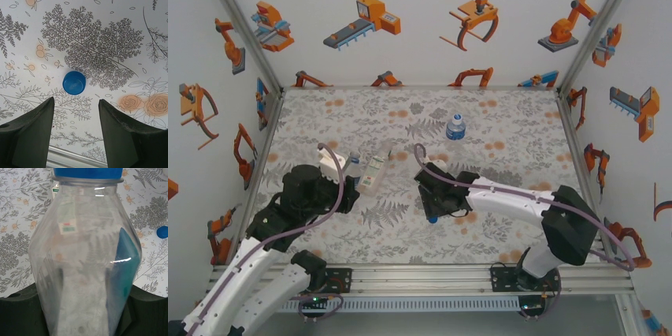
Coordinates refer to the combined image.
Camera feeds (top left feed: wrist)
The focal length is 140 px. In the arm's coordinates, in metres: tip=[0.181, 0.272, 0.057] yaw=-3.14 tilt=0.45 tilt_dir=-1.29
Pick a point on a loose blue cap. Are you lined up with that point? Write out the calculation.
Loose blue cap: at (74, 83)
Going straight down, the gripper lands at: (79, 88)
Gap right in the picture ≈ -0.008 m
Gap up in the picture ≈ 0.006 m
Picture right, in the arm's axes = (cos(yaw), sin(yaw)) = (cos(-3.14), sin(-3.14)) = (-1.000, -0.002)
Picture up, in the arm's axes = (-sin(yaw), cos(yaw)) = (0.002, -1.000)
Move = gap right * picture right + gap up * picture up = -0.008 * (-1.000, -0.002) + 0.006 * (0.002, -1.000) = (0.008, -0.006) m
Target = tip + move = (0.181, 0.272) + (0.008, -0.006) = (0.189, 0.266) m
Distance to move = sqrt(0.008^2 + (-0.006)^2) = 0.010 m
Lined up (within 0.02 m)? 0.010 < 0.02, so yes
